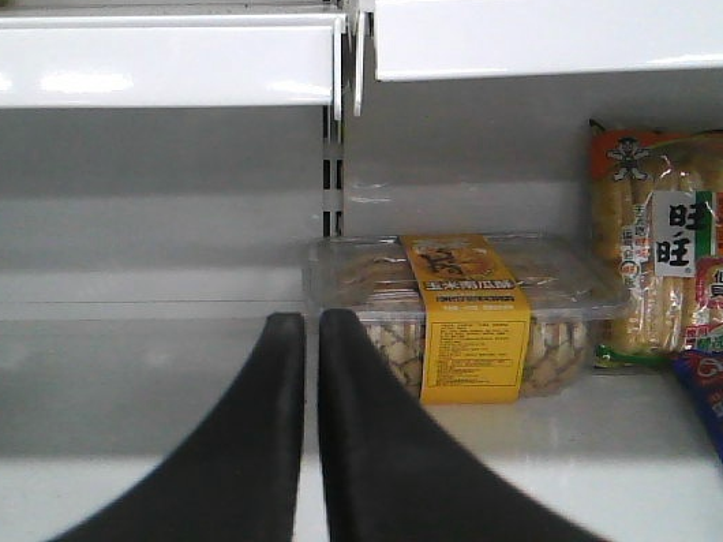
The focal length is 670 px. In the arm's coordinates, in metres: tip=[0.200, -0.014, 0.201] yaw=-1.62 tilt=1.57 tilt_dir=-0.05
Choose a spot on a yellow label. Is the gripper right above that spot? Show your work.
Yellow label: pixel (476, 303)
Spot straight below the gripper: below the image
Gap right in the image ≈ 0.116 m
Gap up in the image ≈ 0.317 m
Image right, in the arm's axes = (cos(yaw), sin(yaw)) = (cos(-1.62), sin(-1.62)) = (-0.049, -0.999)
Image up, in the arm's axes = (-sin(yaw), cos(yaw)) = (0.999, -0.049)
Move = gap right * image right + gap up * image up = 0.116 * (-0.049, -0.999) + 0.317 * (0.999, -0.049) = (0.311, -0.131) m
Target = tip + move = (0.200, -0.014) + (0.311, -0.131) = (0.511, -0.145) m
Length of the move = sqrt(0.311^2 + (-0.131)^2) = 0.337 m
Lined up (within 0.02 m)? 0.337 >= 0.02, so no
